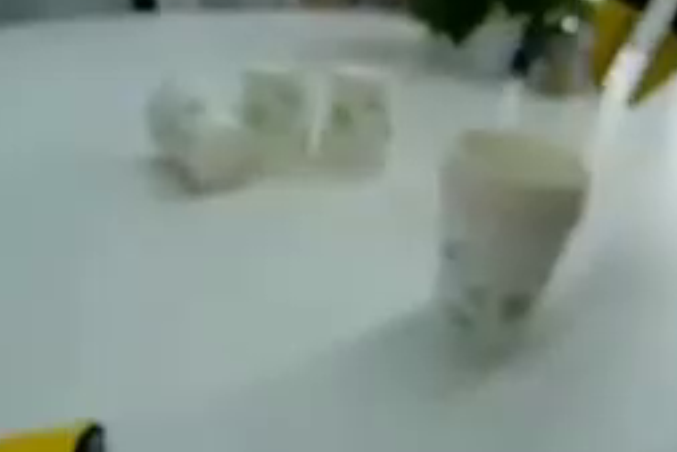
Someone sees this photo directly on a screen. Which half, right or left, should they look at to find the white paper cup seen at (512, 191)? right
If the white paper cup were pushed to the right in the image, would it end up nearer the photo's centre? no
